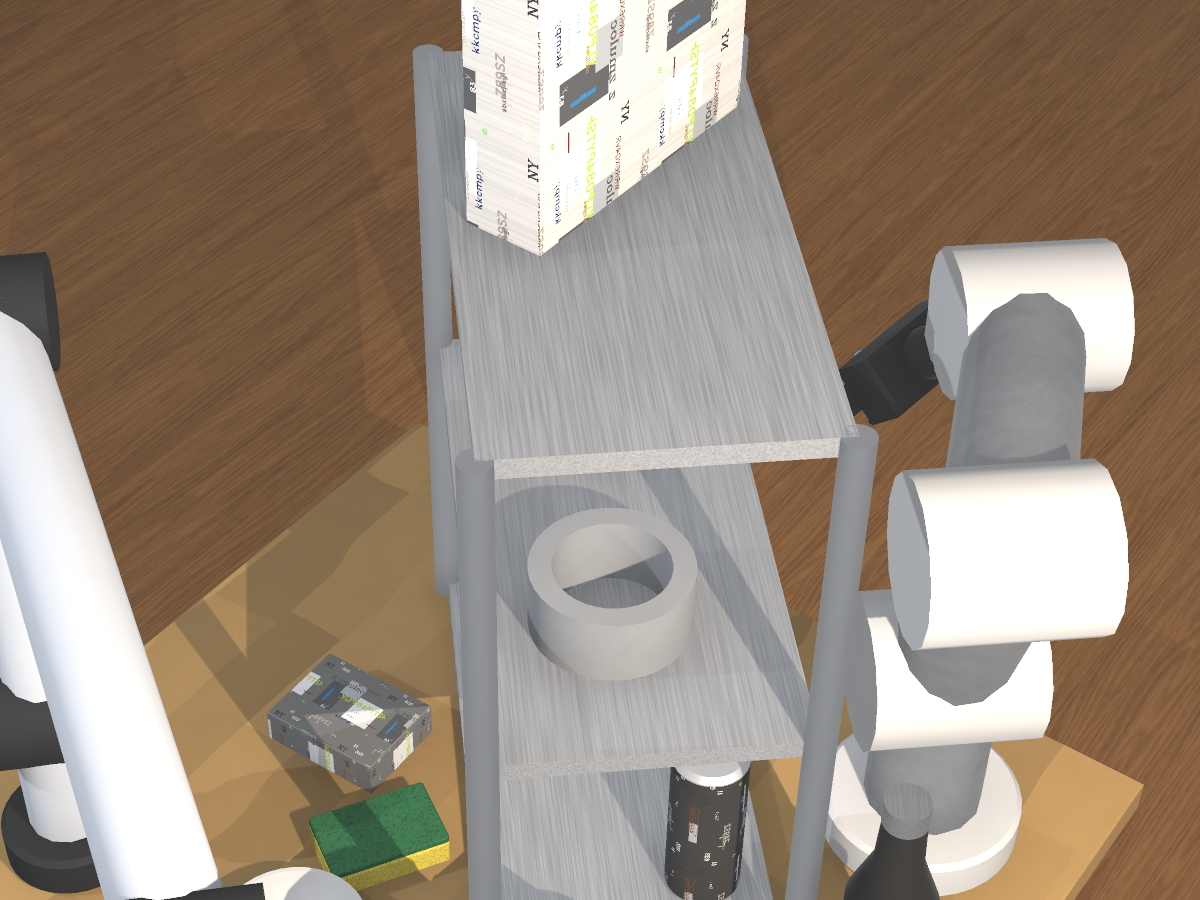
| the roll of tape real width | 0.10 m. |
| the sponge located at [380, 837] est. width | 0.06 m. |
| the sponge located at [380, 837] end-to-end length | 0.09 m. |
